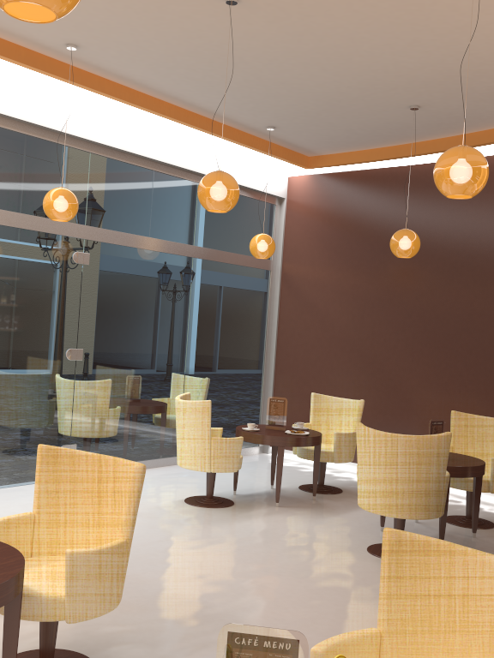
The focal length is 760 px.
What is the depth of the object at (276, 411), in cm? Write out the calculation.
Edges: (278, 397), (276, 425)
True size ≈ 29.5 cm
Size in the image = sqrt((278 - 276)^2 + (425 - 397)^2) = 28 px
Depth = focal length * true size / size in the image = 760 * 29.5 / 28 = 800.7 cm
